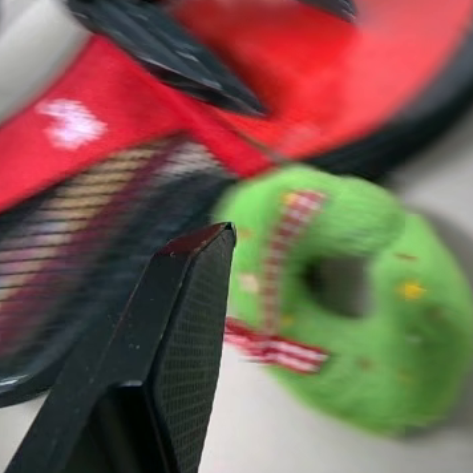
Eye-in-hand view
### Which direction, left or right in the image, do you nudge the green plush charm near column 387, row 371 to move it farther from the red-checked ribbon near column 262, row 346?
right

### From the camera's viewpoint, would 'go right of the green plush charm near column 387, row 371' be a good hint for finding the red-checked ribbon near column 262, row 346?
no

